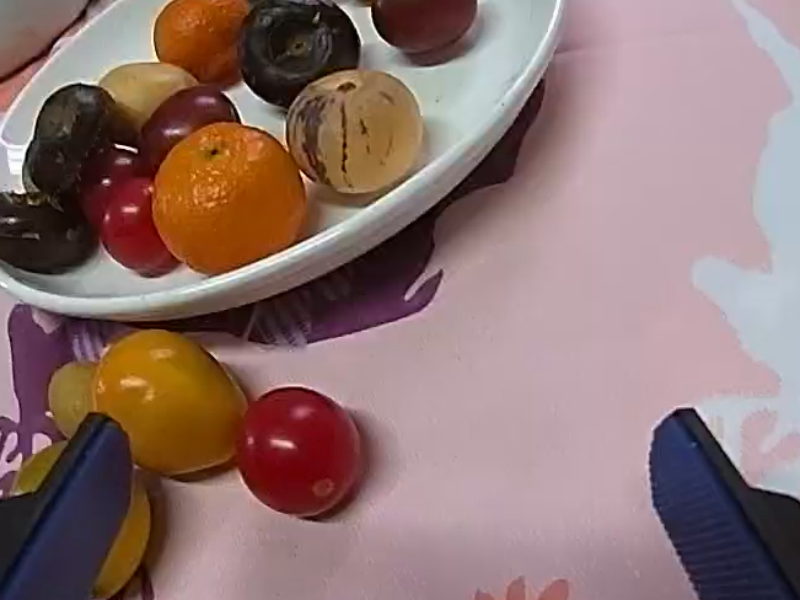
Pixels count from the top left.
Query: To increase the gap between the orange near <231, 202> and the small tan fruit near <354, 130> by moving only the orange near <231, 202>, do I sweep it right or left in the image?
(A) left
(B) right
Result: A
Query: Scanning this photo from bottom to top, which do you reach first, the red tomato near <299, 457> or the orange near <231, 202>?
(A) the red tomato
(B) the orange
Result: A
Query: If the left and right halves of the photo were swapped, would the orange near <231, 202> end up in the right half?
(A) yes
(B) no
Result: A
